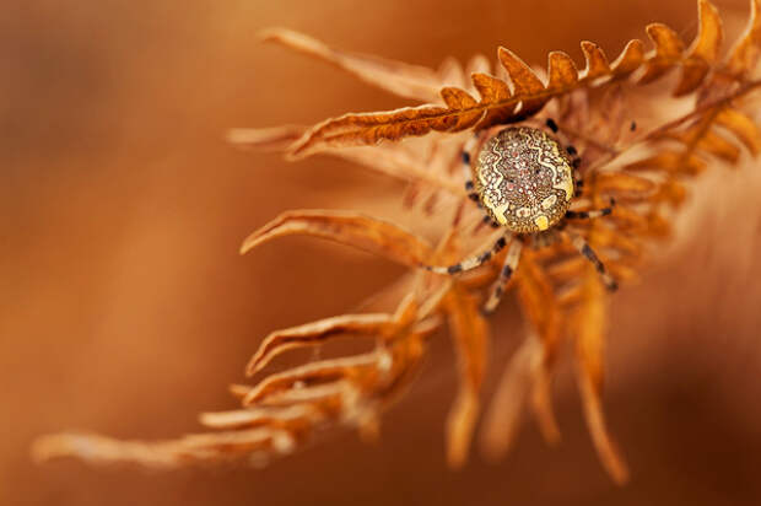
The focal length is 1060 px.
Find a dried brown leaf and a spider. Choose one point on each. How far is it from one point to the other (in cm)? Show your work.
Dried brown leaf: at (468, 370), depth ≈ 13.2 cm
Spider: at (524, 198), depth ≈ 11.4 cm
Offset across the image ≈ 2.1 cm
Depth offset = 13.2 − 11.4 = 1.8 cm
Distance = √(offset across the image² + depth offset²) = √(2.1² + 1.8²) = 2.8 cm
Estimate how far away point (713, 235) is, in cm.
17.1
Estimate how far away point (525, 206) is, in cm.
11.4
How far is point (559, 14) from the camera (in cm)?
17.6
